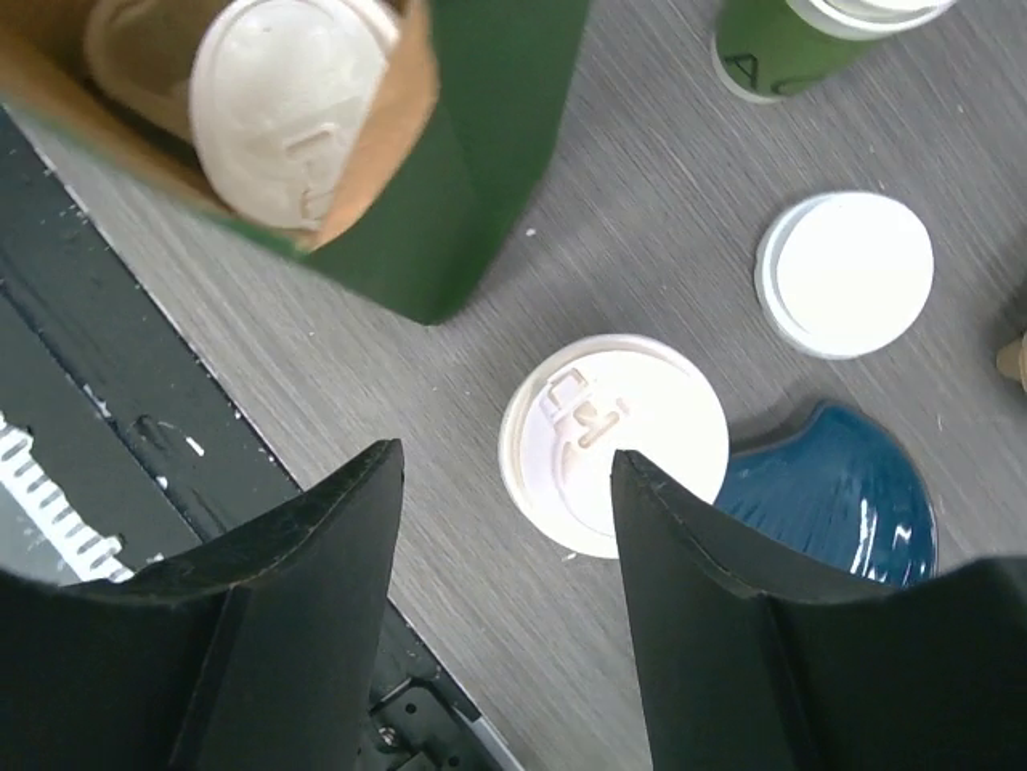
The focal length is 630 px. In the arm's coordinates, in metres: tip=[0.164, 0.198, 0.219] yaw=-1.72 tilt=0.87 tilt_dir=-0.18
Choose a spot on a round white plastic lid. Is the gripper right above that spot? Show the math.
Round white plastic lid: at (629, 394)
Spot straight below the gripper: (499, 428)
Error right in the image ≈ 0.049 m
Error up in the image ≈ 0.013 m
Image right, in the arm's axes = (cos(yaw), sin(yaw)) = (cos(-1.72), sin(-1.72)) = (-0.149, -0.989)
Image up, in the arm's axes = (-sin(yaw), cos(yaw)) = (0.989, -0.149)
Move = error right × image right + error up × image up = 0.049 × (-0.149, -0.989) + 0.013 × (0.989, -0.149) = (0.006, -0.050) m
Goal = tip + move = (0.164, 0.198) + (0.006, -0.050) = (0.170, 0.148) m
Distance to move = √(0.006² + (-0.050)²) = 0.050 m
Lined up (within 0.02 m)? 0.050 ≥ 0.02, so no
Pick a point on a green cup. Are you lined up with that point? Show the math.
Green cup: at (775, 47)
Spot straight below the gripper: (499, 428)
Error right in the image ≈ 0.126 m
Error up in the image ≈ 0.175 m
Image right, in the arm's axes = (cos(yaw), sin(yaw)) = (cos(-1.72), sin(-1.72)) = (-0.149, -0.989)
Image up, in the arm's axes = (-sin(yaw), cos(yaw)) = (0.989, -0.149)
Move = error right × image right + error up × image up = 0.126 × (-0.149, -0.989) + 0.175 × (0.989, -0.149) = (0.154, -0.151) m
Goal = tip + move = (0.164, 0.198) + (0.154, -0.151) = (0.318, 0.047) m
Distance to move = √(0.154² + (-0.151)²) = 0.216 m
Lined up (within 0.02 m)? 0.216 ≥ 0.02, so no
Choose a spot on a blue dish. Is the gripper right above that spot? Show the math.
Blue dish: at (836, 490)
Spot straight below the gripper: (499, 428)
Error right in the image ≈ 0.193 m
Error up in the image ≈ -0.042 m
Image right, in the arm's axes = (cos(yaw), sin(yaw)) = (cos(-1.72), sin(-1.72)) = (-0.149, -0.989)
Image up, in the arm's axes = (-sin(yaw), cos(yaw)) = (0.989, -0.149)
Move = error right × image right + error up × image up = 0.193 × (-0.149, -0.989) + (-0.042) × (0.989, -0.149) = (-0.070, -0.185) m
Goal = tip + move = (0.164, 0.198) + (-0.070, -0.185) = (0.094, 0.013) m
Distance to move = √((-0.070)² + (-0.185)²) = 0.198 m
Lined up (within 0.02 m)? 0.198 ≥ 0.02, so no
